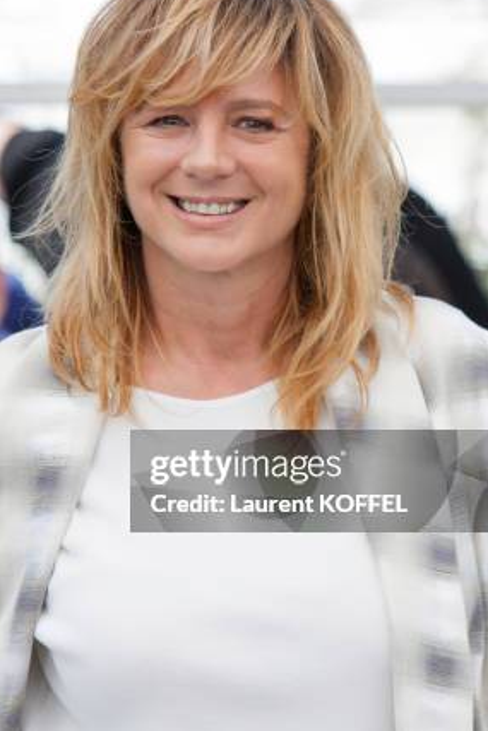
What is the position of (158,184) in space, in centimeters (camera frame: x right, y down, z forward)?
(-9, -18, 316)

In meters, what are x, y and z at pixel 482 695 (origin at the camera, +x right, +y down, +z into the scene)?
(0.23, 0.32, 3.04)

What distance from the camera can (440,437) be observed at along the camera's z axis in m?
3.13

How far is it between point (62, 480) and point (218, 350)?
0.26m

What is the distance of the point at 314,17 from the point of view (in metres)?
3.15

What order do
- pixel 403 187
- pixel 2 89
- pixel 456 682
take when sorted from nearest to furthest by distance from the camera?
pixel 456 682 → pixel 403 187 → pixel 2 89

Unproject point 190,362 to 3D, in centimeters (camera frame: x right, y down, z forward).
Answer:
(-6, 0, 329)

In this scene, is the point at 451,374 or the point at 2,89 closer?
the point at 451,374

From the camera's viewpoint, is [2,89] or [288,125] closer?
[288,125]

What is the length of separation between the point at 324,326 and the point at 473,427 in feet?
0.64

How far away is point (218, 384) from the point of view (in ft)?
10.6

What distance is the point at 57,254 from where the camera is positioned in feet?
13.9

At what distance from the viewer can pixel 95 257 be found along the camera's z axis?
3350 mm

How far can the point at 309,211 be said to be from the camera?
10.8 feet

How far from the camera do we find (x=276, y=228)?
3163 millimetres

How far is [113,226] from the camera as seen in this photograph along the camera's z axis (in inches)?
132

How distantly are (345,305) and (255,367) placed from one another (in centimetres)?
12

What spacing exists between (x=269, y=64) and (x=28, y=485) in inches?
19.0

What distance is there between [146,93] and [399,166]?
0.53m

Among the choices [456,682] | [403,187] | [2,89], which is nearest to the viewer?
[456,682]

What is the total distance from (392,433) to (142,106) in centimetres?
41

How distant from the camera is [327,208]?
3219 mm

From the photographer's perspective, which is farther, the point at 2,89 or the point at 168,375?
the point at 2,89
